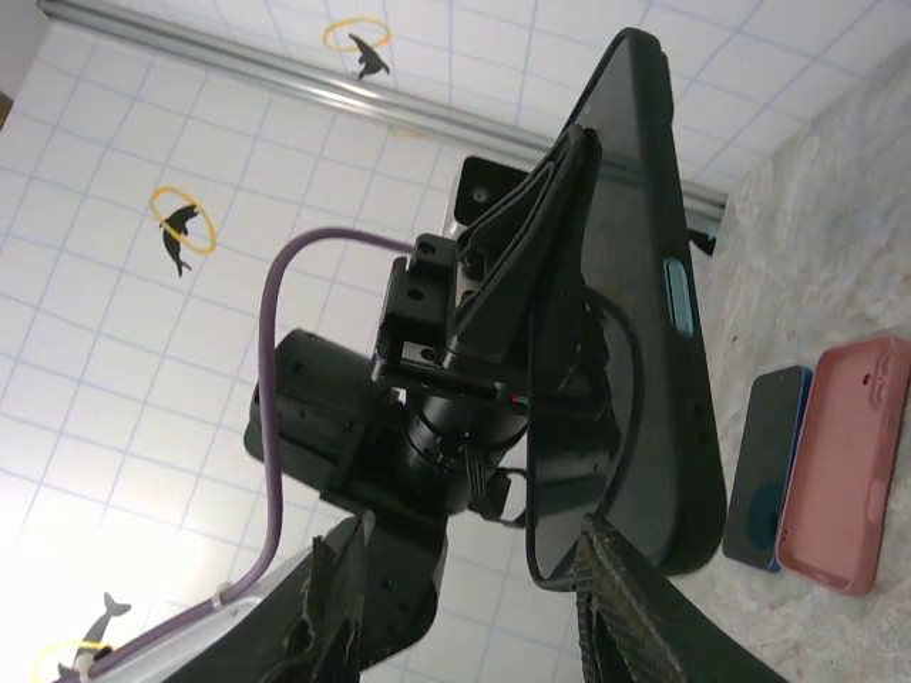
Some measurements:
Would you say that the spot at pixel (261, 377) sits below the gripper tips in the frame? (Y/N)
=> N.
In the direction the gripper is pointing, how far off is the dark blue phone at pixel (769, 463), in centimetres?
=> I'd say 25.6 centimetres.
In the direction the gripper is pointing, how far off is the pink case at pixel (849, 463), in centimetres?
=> I'd say 19.9 centimetres.
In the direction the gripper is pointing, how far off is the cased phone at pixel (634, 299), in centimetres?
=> I'd say 4.5 centimetres.
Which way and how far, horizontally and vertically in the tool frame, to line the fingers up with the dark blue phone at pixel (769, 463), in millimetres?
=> You'd move 219 millimetres right and 182 millimetres down.
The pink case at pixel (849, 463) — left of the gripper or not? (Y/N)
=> N
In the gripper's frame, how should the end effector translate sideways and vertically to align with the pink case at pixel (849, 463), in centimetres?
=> It's 22.9 centimetres right and 13.7 centimetres down.
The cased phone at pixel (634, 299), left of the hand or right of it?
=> Right, that's it.
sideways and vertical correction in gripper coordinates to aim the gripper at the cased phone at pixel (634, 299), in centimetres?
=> Go 3.6 centimetres right and 2.7 centimetres up.
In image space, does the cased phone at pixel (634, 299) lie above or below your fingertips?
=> The cased phone at pixel (634, 299) appears above the fingertips in the 2D image.
